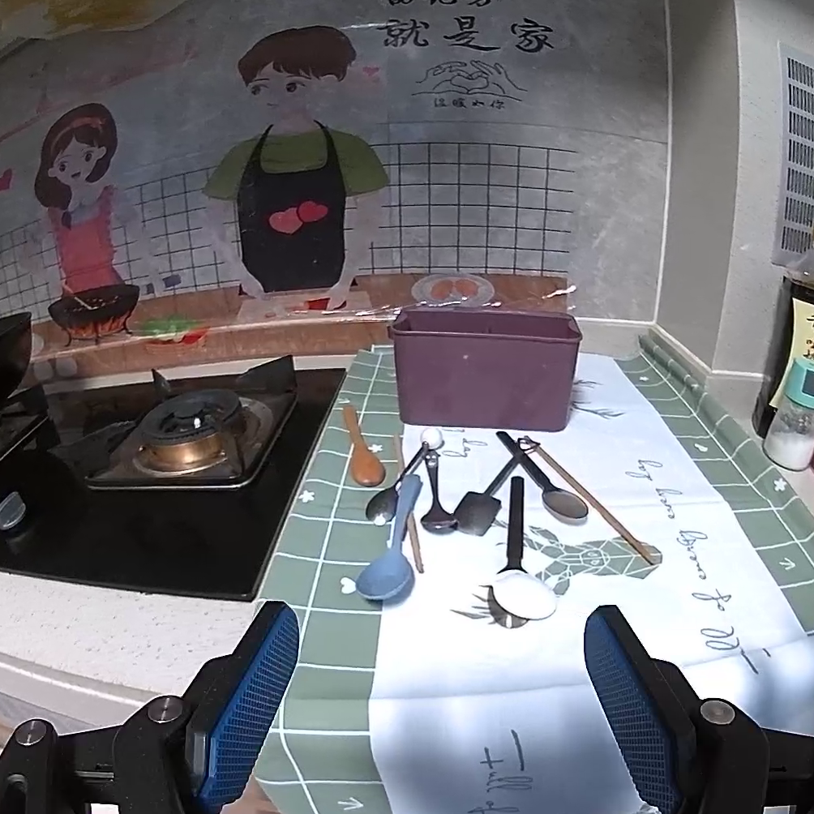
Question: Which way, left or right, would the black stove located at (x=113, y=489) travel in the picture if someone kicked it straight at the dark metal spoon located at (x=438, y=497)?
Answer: right

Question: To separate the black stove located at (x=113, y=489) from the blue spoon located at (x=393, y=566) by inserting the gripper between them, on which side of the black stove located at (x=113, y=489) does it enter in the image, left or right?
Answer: right

